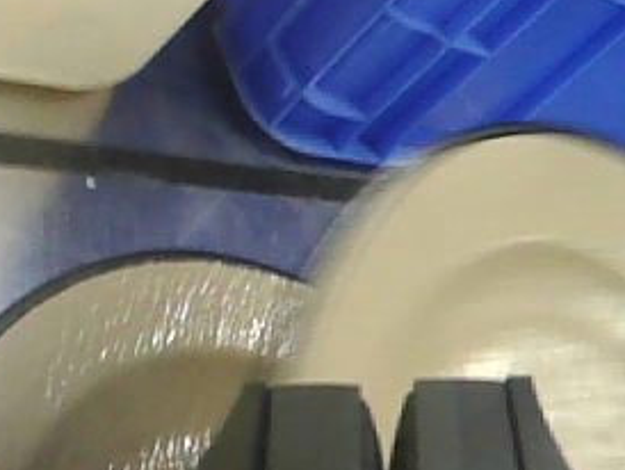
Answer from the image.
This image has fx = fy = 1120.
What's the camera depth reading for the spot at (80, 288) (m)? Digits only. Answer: 0.290
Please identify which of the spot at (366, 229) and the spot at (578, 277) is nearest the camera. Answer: spot at (366, 229)
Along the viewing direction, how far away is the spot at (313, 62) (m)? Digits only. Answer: 0.470
